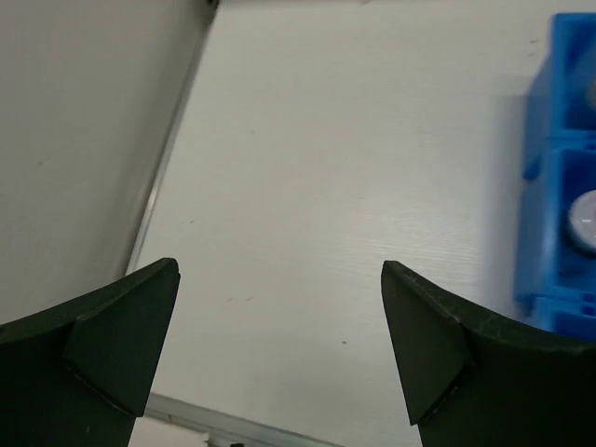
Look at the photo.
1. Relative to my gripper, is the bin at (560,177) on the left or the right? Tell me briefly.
To grasp the bin at (560,177), the jaws have to slide right.
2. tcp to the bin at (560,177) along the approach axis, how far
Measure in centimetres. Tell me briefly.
The axial distance from the jaws to the bin at (560,177) is 16.7 centimetres.
